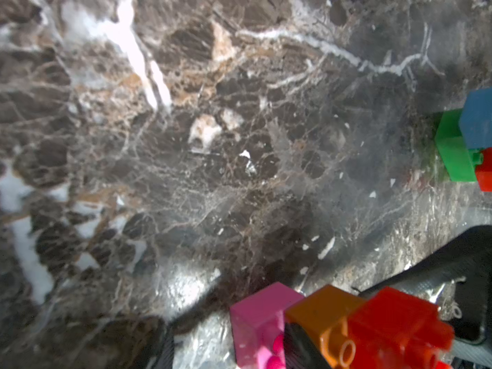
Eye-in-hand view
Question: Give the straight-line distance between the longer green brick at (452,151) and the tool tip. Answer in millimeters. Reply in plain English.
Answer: Straight-line range from the fingertips to the longer green brick at (452,151): 261 mm.

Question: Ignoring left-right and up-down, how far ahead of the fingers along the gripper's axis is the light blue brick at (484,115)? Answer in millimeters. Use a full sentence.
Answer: For the fingertips to be even with the light blue brick at (484,115), the arm must advance 126 mm.

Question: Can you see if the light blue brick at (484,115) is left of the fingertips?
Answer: Nope.

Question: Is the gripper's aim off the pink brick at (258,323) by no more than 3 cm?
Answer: Yep.

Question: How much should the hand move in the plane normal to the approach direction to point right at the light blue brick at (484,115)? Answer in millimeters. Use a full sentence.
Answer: In gripper coordinates, pointing the fingers straight at the light blue brick at (484,115) calls for a shift of 201 mm right and 62 mm up.

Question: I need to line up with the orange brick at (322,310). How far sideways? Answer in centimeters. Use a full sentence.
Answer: The side offset from the fingertips to the orange brick at (322,310) works out to 4.0 cm right.

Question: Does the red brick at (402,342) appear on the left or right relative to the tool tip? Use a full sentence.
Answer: The red brick at (402,342) is positioned to the gripper's right.

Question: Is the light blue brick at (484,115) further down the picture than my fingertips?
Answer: Nope.

